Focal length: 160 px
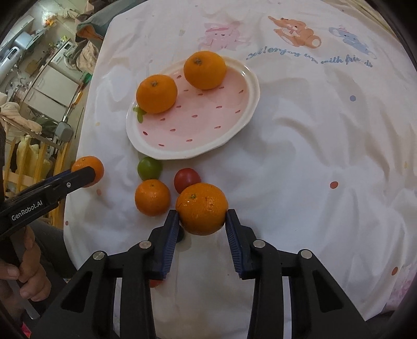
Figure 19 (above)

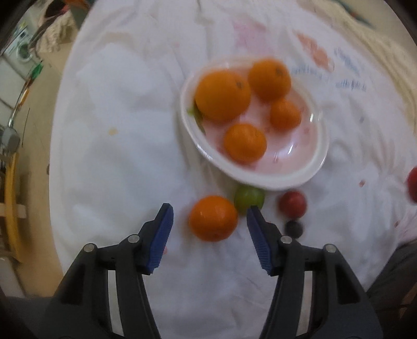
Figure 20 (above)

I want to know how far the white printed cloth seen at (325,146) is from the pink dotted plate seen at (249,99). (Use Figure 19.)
0.11 m
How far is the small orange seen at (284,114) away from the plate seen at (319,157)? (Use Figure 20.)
0.07 m
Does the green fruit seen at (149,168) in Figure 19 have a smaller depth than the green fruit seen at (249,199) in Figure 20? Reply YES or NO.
NO
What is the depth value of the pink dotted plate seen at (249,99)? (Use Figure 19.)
0.18 m
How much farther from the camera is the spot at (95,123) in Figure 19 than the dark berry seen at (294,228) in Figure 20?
0.09 m
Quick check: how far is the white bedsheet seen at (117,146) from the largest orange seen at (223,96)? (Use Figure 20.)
0.11 m
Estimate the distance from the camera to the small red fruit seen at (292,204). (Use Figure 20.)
0.15 m
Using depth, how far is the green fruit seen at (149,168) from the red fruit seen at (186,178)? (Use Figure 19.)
0.05 m
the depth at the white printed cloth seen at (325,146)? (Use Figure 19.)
0.14 m
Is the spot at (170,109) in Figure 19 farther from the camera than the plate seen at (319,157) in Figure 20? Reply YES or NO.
YES
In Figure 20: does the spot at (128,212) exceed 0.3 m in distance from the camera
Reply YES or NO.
NO
